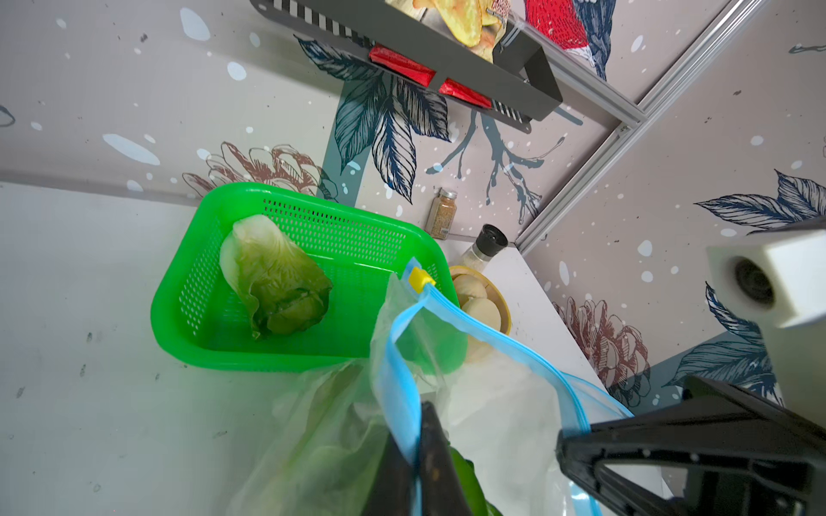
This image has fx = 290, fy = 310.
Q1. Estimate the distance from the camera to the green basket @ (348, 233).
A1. around 51.3 cm

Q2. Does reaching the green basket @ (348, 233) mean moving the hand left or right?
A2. left

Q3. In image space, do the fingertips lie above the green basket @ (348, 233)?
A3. no

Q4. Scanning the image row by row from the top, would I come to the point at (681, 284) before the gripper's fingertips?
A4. yes

